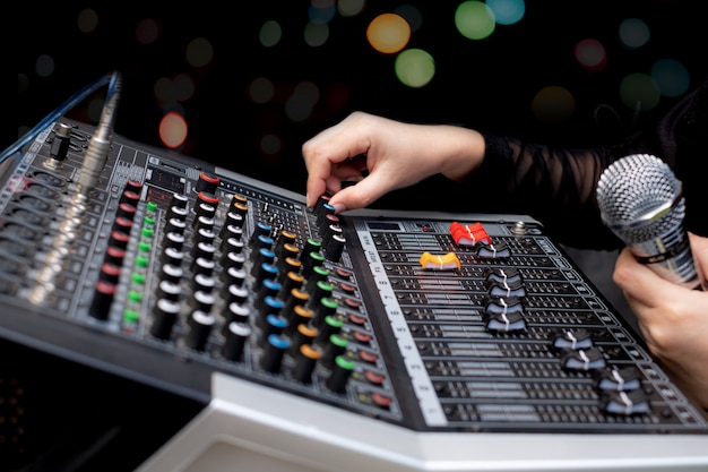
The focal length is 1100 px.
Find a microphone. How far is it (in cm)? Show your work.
Pixel: (648, 215)
Endpoints: (619, 160), (689, 288)
Apparent size = sqrt((689 - 619)**2 + (288 - 160)**2) = 146 px
Physical size ~ 8.5 cm
Depth = focal length * physical size / apparent size = 1100 * 8.5 / 146 = 64.0 cm
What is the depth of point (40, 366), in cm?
53.8
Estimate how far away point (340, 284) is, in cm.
68.5
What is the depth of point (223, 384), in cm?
55.8
